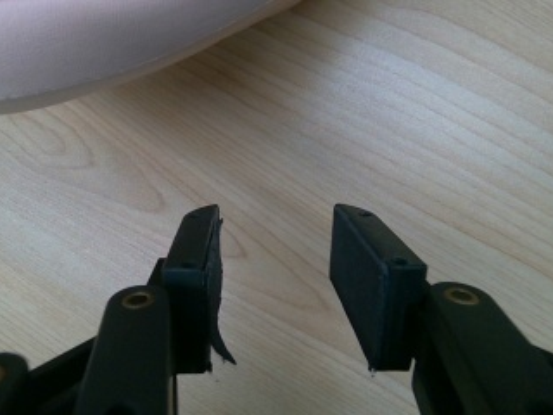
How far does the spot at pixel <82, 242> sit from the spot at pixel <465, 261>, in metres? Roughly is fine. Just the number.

0.16

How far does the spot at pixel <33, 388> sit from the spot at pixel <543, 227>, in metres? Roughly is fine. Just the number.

0.18

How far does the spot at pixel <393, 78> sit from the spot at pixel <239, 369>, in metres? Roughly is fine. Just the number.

0.14

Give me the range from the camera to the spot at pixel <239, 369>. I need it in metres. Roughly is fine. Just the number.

0.15

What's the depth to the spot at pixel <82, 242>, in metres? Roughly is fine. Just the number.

0.15

